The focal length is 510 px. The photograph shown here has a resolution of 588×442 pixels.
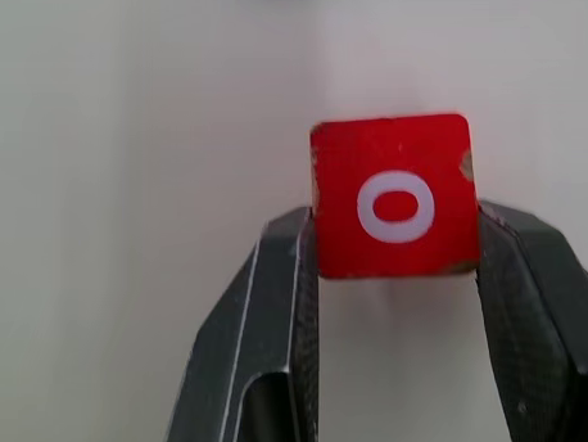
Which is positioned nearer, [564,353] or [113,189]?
[564,353]

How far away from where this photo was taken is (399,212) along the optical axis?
9.3cm

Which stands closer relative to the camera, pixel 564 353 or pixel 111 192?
pixel 564 353

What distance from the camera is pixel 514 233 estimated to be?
7.6 centimetres

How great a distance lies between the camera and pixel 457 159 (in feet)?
0.30

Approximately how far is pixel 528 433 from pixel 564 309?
19 mm

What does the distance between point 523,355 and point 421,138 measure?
0.04m

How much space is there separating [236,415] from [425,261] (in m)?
0.05

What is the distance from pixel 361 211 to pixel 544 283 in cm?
3.6

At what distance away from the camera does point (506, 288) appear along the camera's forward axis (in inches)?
2.97

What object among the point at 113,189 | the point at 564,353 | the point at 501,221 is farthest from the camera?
the point at 113,189

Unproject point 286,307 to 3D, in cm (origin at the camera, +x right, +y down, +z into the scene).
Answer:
(-0.1, 1.1, 6.8)

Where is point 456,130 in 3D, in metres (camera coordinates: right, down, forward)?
(0.030, -0.017, 0.093)

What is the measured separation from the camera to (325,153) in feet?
0.31

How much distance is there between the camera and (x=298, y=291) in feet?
0.23

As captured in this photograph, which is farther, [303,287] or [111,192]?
[111,192]

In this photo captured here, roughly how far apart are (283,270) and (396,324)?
1.54 inches

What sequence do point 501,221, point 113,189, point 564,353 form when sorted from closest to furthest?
point 564,353 → point 501,221 → point 113,189

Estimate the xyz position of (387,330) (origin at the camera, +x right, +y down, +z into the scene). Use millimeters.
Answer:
(19, 22, 102)

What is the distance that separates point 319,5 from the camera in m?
0.12

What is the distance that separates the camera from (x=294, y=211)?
95 millimetres

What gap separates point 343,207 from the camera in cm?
9.4

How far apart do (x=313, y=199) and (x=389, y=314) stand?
0.03m
